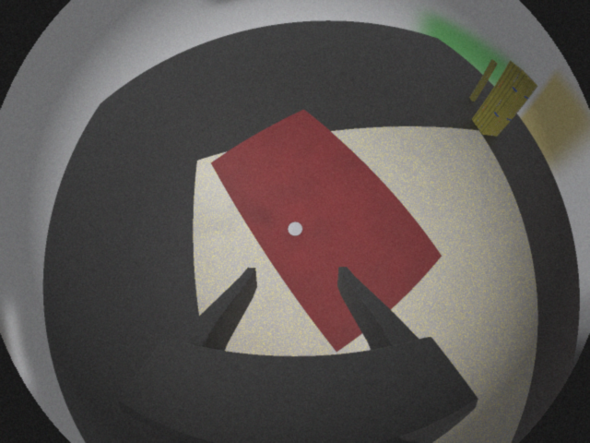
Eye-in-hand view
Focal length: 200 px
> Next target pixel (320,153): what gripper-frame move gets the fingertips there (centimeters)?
right 5.1, up 14.7, forward 27.8
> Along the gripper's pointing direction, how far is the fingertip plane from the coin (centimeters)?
19.6
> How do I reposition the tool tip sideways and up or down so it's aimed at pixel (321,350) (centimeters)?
right 4.3, down 19.3
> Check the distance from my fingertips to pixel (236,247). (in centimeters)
22.4
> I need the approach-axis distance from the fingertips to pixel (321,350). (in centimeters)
9.1
